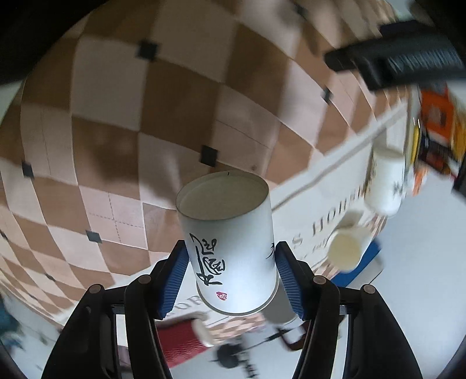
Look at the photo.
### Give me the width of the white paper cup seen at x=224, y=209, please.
0.048 meters

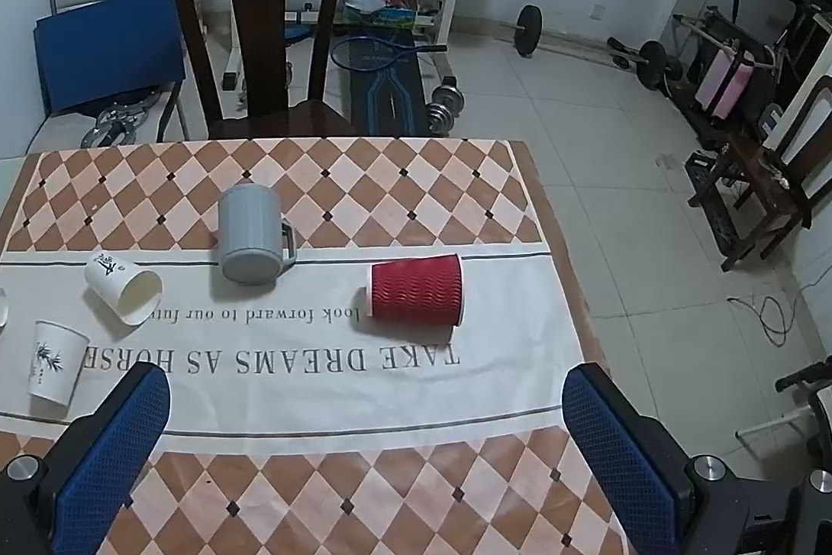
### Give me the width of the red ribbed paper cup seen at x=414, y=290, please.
0.073 meters

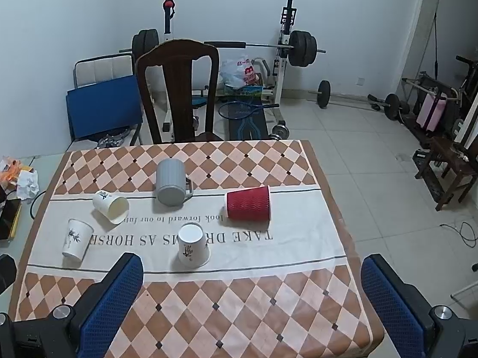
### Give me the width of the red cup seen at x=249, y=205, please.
0.101 meters

